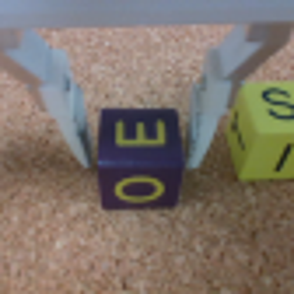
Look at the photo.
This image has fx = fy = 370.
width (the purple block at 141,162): 3 centimeters
